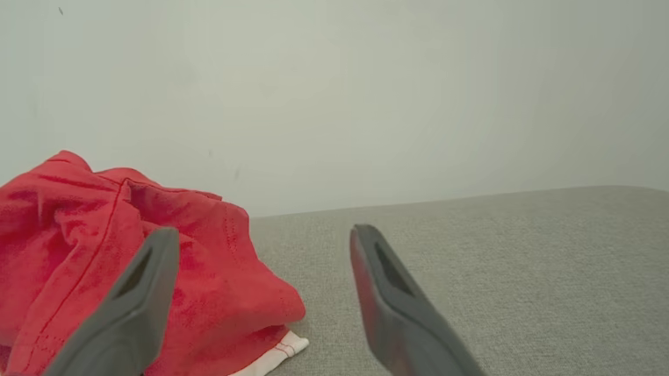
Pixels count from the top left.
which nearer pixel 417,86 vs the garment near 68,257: the garment near 68,257
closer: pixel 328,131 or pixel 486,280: pixel 486,280
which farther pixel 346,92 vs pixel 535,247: pixel 346,92
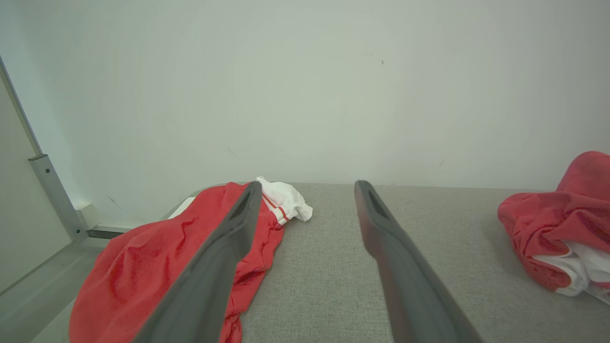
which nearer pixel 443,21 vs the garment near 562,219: the garment near 562,219
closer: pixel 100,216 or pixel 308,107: pixel 308,107
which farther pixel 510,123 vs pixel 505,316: pixel 510,123
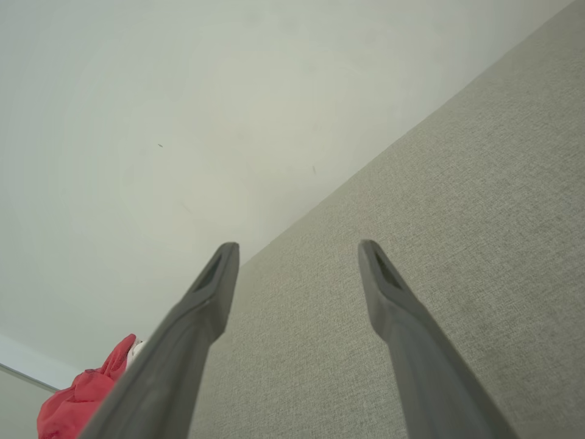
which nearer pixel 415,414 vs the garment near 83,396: pixel 415,414
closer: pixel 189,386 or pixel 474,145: pixel 189,386
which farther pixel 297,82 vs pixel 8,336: pixel 8,336
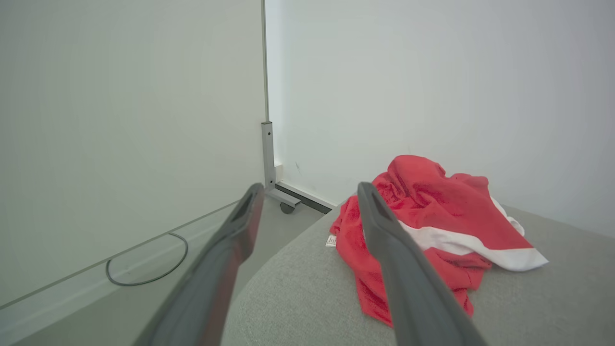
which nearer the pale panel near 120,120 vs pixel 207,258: pixel 207,258
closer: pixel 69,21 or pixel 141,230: pixel 69,21
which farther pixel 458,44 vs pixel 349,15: pixel 349,15
